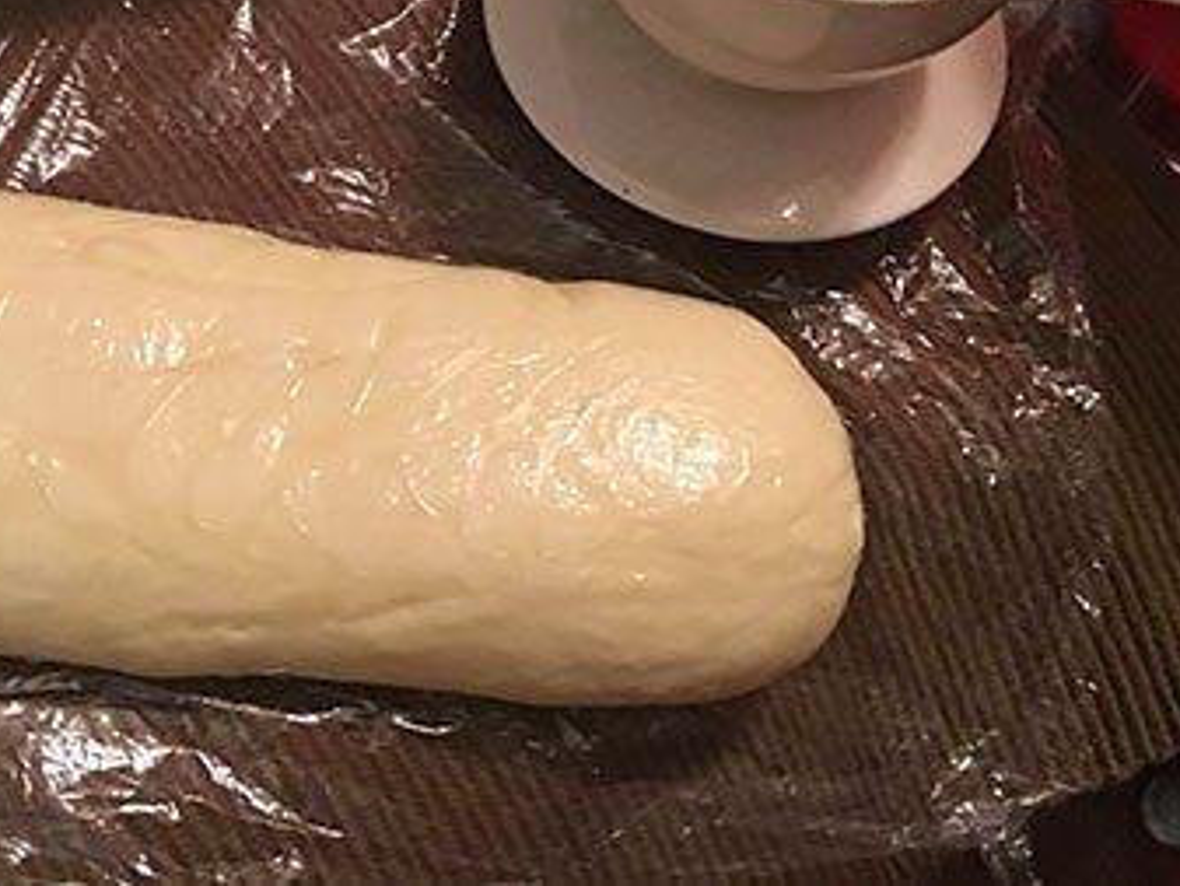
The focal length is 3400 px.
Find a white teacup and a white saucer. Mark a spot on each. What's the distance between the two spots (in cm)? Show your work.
White teacup: at (765, 1), depth ≈ 59.8 cm
White saucer: at (709, 117), depth ≈ 64.9 cm
Difference across the image ≈ 2.1 cm
Depth difference = 64.9 − 59.8 = 5.1 cm
Total distance = √(difference across the image² + depth difference²) = √(2.1² + 5.1²) = 5.5 cm
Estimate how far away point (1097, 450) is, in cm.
62.9
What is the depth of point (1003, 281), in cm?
64.7
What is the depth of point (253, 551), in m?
0.577
